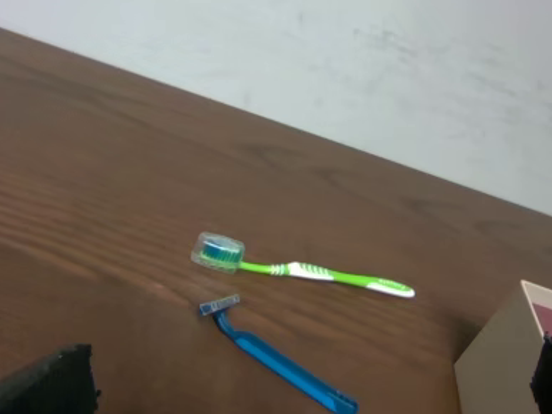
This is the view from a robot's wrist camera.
**Which direction, right or left as seen in the image, should the green toothbrush at pixel 218,250 be nudged to get it farther from the blue razor at pixel 325,394?**
left

**To help a person at the camera spot the blue razor at pixel 325,394, should I tell them it's right or left of the green toothbrush at pixel 218,250?**
right

